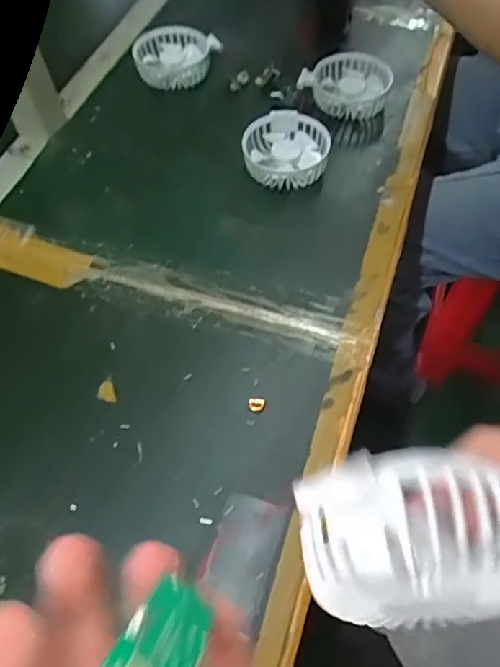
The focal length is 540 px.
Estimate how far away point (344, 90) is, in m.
0.623
